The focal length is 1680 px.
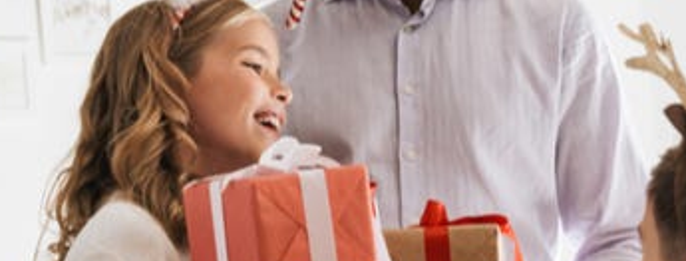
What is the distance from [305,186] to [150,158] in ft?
0.94

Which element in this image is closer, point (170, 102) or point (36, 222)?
point (170, 102)

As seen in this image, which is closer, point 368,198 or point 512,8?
point 368,198

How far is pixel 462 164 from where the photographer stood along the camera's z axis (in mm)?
2253

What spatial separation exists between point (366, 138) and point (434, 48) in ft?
0.52

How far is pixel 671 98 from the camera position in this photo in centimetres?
529

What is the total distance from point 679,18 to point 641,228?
10.8 feet

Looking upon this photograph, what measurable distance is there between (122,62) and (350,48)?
40 centimetres

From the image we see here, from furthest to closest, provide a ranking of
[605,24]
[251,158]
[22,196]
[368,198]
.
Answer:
[605,24]
[22,196]
[251,158]
[368,198]

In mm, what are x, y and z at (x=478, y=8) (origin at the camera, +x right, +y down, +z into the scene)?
(188, -169, 2331)

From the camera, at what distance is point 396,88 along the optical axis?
2.27 m

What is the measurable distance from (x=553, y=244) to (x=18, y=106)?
1.60 metres

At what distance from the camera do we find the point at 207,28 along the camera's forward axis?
79.2 inches

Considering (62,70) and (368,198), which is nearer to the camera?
(368,198)

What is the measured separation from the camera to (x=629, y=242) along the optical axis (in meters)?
2.26

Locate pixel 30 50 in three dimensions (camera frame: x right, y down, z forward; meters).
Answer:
(-0.67, -0.17, 3.60)

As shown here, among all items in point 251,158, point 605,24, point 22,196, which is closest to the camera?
point 251,158

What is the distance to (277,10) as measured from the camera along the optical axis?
2.37 meters

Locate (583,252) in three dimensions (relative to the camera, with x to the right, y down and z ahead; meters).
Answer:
(0.33, 0.17, 2.30)

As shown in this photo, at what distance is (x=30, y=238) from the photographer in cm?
358

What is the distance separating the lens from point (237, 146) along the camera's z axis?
6.54 feet

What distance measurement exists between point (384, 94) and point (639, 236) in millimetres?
389

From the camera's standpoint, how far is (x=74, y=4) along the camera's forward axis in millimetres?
3680
